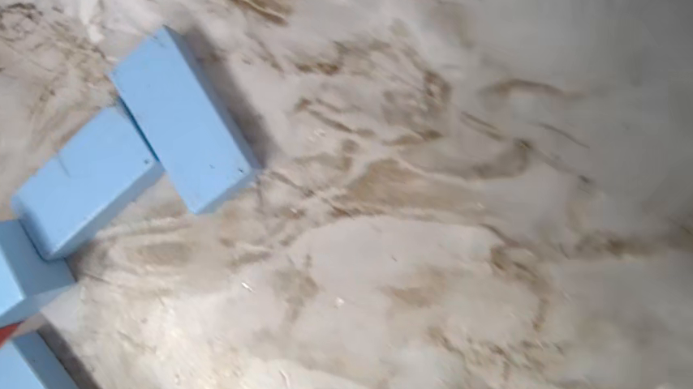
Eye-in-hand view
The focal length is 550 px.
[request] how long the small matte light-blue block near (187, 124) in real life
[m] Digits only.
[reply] 0.062
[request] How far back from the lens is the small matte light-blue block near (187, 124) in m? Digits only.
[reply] 0.198
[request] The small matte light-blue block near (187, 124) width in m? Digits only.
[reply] 0.031
